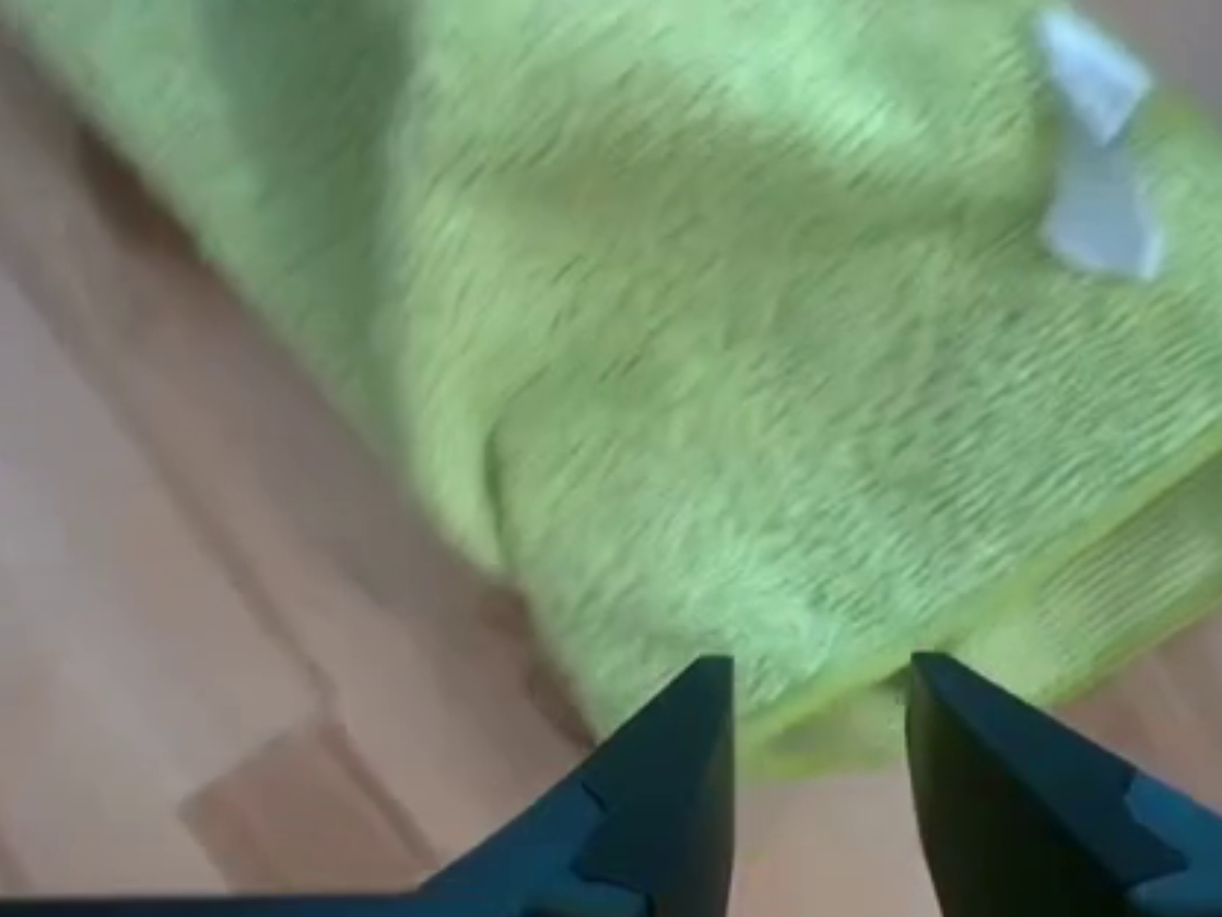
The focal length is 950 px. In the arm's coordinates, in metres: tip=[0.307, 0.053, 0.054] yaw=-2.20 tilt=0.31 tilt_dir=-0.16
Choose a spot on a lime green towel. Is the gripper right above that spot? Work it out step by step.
Lime green towel: at (782, 354)
Spot straight below the gripper: (839, 609)
Gap right in the image ≈ -0.011 m
Gap up in the image ≈ 0.045 m
Image right, in the arm's axes = (cos(yaw), sin(yaw)) = (cos(-2.20), sin(-2.20)) = (-0.589, -0.808)
Image up, in the arm's axes = (-sin(yaw), cos(yaw)) = (0.808, -0.589)
Move = gap right × image right + gap up × image up = -0.011 × (-0.589, -0.808) + 0.045 × (0.808, -0.589) = (0.043, -0.018) m
Goal = tip + move = (0.307, 0.053) + (0.043, -0.018) = (0.350, 0.035) m
Length of the move = √(0.043² + (-0.018)²) = 0.047 m
Lined up (within 0.02 m)? 0.047 ≥ 0.02, so no
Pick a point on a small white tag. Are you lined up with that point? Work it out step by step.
Small white tag: at (1097, 177)
Spot straight below the gripper: (839, 609)
Gap right in the image ≈ 0.042 m
Gap up in the image ≈ 0.074 m
Image right, in the arm's axes = (cos(yaw), sin(yaw)) = (cos(-2.20), sin(-2.20)) = (-0.589, -0.808)
Image up, in the arm's axes = (-sin(yaw), cos(yaw)) = (0.808, -0.589)
Move = gap right × image right + gap up × image up = 0.042 × (-0.589, -0.808) + 0.074 × (0.808, -0.589) = (0.035, -0.078) m
Goal = tip + move = (0.307, 0.053) + (0.035, -0.078) = (0.342, -0.025) m
Length of the move = √(0.035² + (-0.078)²) = 0.085 m
Lined up (within 0.02 m)? 0.085 ≥ 0.02, so no
